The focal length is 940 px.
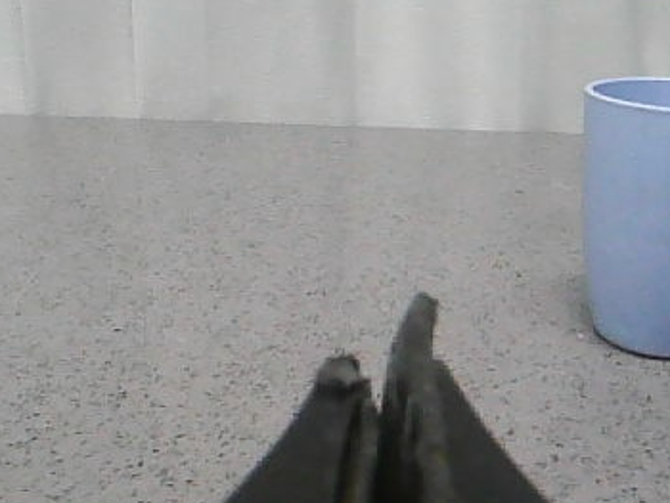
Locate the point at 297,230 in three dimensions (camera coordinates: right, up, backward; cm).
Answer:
(-2.1, 1.2, -53.8)

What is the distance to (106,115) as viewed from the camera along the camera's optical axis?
804 mm

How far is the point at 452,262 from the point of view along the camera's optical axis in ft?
1.607

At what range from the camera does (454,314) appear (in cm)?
42.5

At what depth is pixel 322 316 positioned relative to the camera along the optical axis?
16.64 inches

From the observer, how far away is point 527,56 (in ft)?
2.512

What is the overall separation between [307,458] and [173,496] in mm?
213

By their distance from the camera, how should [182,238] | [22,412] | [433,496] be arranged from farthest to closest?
[182,238]
[22,412]
[433,496]

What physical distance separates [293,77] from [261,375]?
0.456 metres

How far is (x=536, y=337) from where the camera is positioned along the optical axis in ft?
1.326

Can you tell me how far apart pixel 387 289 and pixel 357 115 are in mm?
363

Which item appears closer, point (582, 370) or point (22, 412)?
point (22, 412)

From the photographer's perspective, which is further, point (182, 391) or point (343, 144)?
point (343, 144)

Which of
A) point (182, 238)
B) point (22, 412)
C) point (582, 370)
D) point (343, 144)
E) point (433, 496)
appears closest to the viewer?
point (433, 496)

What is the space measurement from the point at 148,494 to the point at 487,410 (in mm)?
123

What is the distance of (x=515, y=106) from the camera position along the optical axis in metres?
0.782

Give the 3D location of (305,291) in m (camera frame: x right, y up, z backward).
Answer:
(-0.014, -0.019, -0.452)

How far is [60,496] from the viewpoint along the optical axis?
295 mm

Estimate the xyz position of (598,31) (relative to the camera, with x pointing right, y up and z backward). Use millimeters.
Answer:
(216, 181, -754)

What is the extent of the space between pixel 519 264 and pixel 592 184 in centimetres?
11.6

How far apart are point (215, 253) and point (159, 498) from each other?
8.60 inches

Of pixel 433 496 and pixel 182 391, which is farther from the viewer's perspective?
pixel 182 391

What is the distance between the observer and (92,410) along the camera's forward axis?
13.60 inches
